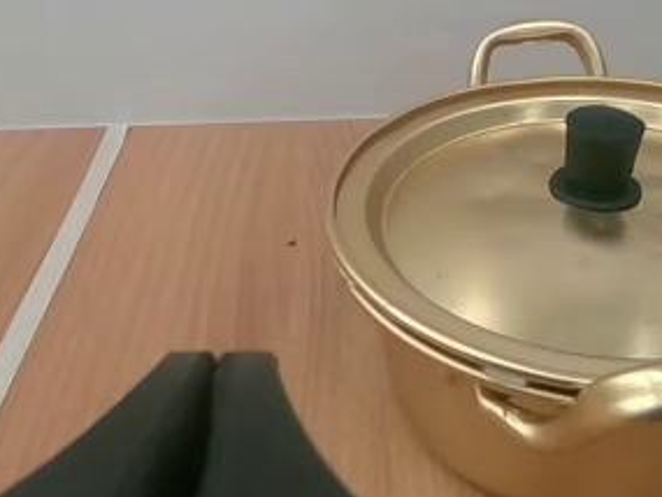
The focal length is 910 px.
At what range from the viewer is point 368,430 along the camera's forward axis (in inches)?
12.13

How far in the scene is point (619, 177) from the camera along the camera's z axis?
26.8 cm

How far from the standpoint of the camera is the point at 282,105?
493 millimetres

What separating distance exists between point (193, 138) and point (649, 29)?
24.5 centimetres

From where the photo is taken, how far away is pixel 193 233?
1.350 ft

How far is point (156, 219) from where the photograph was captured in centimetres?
42.3

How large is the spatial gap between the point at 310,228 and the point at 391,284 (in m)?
0.156

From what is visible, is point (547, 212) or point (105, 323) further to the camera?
point (105, 323)

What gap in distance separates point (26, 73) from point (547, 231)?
0.332 m

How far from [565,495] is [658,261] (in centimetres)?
7.0

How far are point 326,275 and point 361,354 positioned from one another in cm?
5.0

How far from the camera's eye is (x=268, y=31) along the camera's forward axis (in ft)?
1.535

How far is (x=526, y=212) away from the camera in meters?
0.274

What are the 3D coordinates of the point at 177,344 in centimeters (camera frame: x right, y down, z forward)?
(-5.9, 3.6, 34.8)

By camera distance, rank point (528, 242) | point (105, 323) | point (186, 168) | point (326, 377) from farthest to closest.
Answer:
1. point (186, 168)
2. point (105, 323)
3. point (326, 377)
4. point (528, 242)

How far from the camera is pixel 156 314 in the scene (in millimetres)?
364

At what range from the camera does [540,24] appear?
35.5 centimetres

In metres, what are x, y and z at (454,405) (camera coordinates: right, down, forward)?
(0.034, 0.043, 0.256)

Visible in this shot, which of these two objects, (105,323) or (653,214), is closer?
(653,214)

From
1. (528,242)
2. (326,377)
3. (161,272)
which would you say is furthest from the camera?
(161,272)

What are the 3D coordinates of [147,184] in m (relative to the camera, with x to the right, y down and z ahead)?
(-0.091, -0.032, 0.448)

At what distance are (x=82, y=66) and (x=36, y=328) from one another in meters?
0.180

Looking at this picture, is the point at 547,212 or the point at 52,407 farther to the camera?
the point at 52,407
